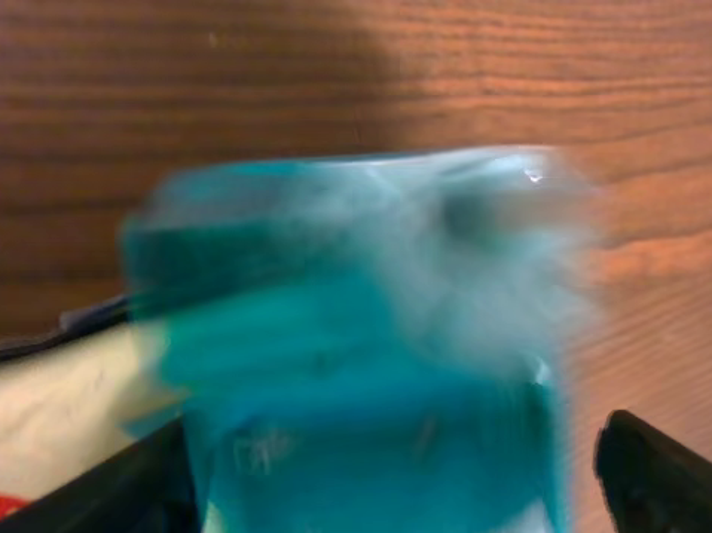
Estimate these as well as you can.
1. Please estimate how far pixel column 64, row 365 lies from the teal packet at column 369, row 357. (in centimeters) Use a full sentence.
Going straight from pixel column 64, row 365 to the teal packet at column 369, row 357 covers 8.0 centimeters.
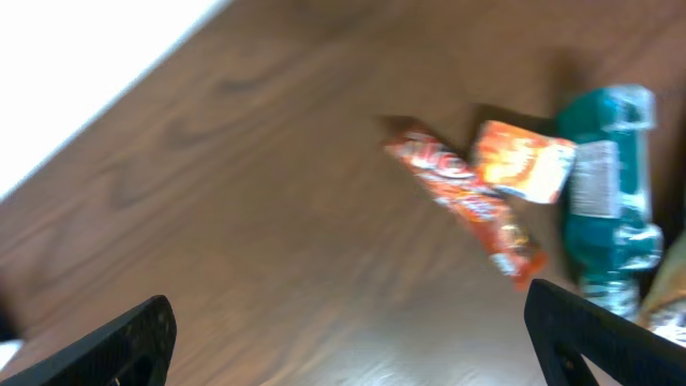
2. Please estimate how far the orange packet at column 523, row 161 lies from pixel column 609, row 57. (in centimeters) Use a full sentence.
Going straight from the orange packet at column 523, row 161 to pixel column 609, row 57 covers 13.3 centimeters.
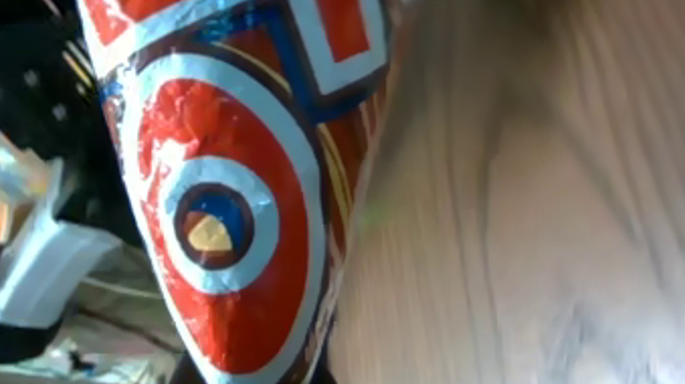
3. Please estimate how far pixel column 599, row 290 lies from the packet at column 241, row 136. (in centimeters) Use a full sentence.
Going straight from pixel column 599, row 290 to the packet at column 241, row 136 covers 24.3 centimeters.
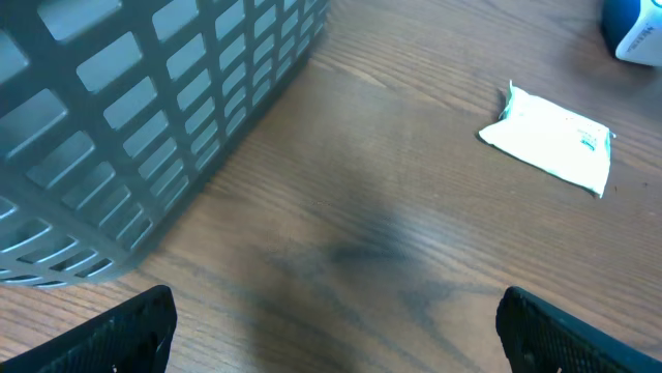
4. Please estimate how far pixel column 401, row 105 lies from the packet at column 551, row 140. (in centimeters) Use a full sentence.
Going straight from pixel column 401, row 105 to the packet at column 551, row 140 covers 15.0 centimeters.
